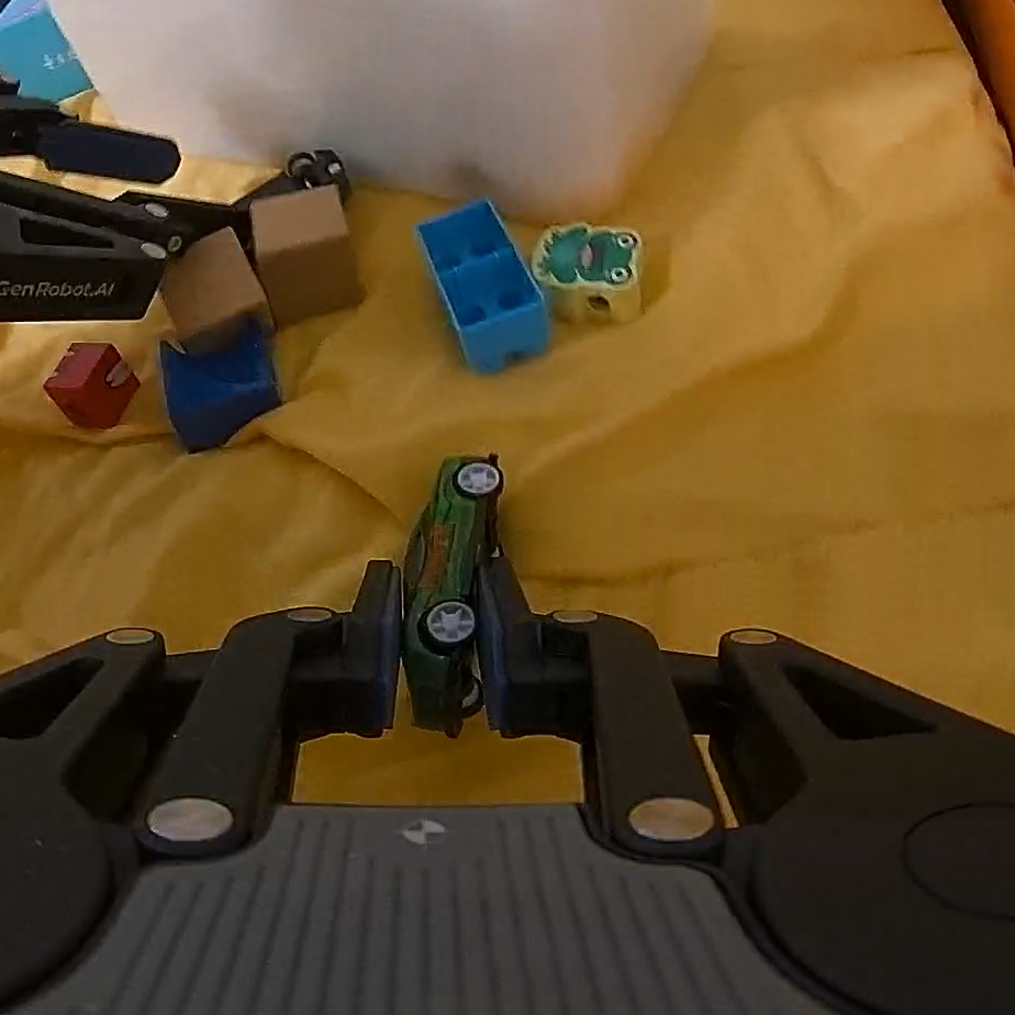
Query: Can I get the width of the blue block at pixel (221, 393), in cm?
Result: About 3.2 centimeters.
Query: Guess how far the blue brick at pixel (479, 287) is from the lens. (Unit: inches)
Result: About 8.7 inches.
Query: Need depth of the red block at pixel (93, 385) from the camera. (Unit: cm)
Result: About 24.0 centimeters.
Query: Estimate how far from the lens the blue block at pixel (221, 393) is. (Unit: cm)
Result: About 22.3 centimeters.
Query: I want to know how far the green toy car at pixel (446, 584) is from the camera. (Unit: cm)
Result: About 12.8 centimeters.
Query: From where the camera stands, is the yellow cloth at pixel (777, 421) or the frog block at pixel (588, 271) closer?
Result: The yellow cloth.
